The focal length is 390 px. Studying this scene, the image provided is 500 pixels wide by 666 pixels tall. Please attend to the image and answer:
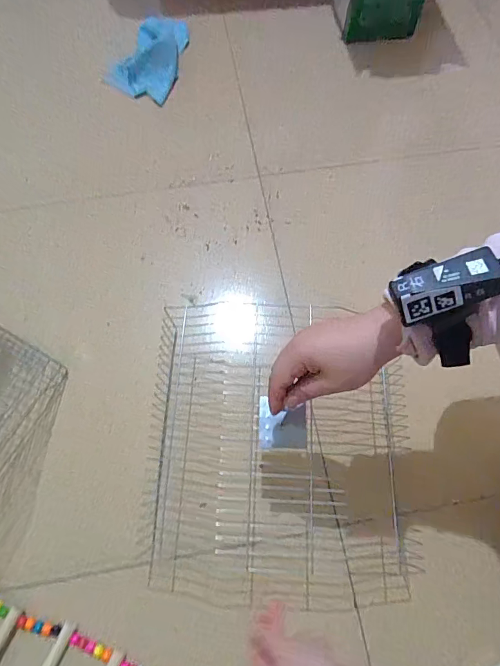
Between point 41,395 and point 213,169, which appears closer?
point 41,395

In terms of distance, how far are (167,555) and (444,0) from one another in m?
1.216

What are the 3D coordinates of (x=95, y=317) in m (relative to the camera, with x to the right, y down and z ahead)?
(-0.248, -0.024, 0.632)

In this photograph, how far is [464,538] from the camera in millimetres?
512

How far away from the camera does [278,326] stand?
2.067 ft

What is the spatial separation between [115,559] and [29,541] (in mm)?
112

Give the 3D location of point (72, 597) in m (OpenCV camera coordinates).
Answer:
(-0.218, 0.325, 0.484)

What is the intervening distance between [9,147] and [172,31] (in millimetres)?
416

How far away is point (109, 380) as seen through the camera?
60.2cm

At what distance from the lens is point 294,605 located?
487 millimetres

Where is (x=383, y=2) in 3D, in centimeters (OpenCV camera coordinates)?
(39.0, -96.9, 115.3)

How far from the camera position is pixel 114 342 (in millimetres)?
626

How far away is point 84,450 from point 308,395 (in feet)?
1.224

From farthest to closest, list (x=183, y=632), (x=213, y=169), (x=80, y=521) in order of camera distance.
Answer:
(x=213, y=169) → (x=80, y=521) → (x=183, y=632)

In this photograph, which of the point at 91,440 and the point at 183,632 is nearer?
the point at 183,632

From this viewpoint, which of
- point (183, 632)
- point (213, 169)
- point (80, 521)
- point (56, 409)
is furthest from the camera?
point (213, 169)

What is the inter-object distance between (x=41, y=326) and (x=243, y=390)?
0.331m

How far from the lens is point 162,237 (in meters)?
0.682

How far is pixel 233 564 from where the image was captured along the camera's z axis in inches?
19.88

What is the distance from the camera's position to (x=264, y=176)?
0.730 meters

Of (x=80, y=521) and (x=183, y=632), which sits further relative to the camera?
(x=80, y=521)

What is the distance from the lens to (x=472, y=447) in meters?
0.552

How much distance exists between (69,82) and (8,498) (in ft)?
2.476
